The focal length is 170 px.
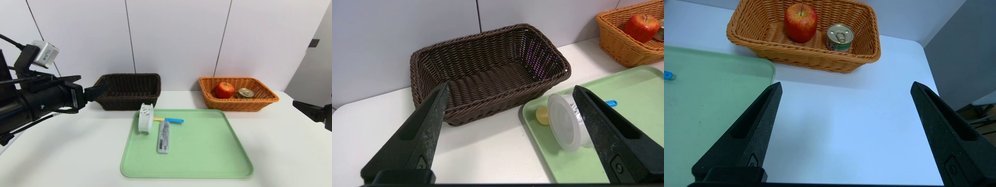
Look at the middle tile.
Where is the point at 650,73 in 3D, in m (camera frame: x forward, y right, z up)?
(0.425, 0.393, 0.054)

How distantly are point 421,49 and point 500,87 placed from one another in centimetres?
20.0

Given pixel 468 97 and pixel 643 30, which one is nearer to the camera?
pixel 468 97

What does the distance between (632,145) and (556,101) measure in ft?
0.76

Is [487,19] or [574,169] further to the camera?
[487,19]

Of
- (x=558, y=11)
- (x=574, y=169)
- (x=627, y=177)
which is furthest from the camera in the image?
(x=558, y=11)

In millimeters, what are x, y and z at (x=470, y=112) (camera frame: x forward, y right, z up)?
(278, -44, -29)

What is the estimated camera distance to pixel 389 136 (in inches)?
14.21

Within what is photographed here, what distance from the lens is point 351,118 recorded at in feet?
1.30

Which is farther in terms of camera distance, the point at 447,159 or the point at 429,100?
the point at 447,159

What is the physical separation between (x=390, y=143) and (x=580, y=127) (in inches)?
9.87

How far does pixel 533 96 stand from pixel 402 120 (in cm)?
30.6

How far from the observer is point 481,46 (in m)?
0.41

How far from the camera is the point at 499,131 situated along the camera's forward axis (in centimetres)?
35.4

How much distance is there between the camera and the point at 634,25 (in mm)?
458

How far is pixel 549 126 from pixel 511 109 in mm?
90

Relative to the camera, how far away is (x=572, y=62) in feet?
1.57

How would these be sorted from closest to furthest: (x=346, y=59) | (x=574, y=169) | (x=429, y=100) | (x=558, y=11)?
(x=429, y=100)
(x=574, y=169)
(x=346, y=59)
(x=558, y=11)

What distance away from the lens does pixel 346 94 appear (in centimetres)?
40.4

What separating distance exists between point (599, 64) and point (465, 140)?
1.352 feet

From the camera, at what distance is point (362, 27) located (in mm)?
314

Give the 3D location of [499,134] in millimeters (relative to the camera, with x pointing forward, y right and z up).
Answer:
(350, 4, -82)

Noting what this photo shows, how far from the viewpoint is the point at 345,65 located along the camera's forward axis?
355 millimetres
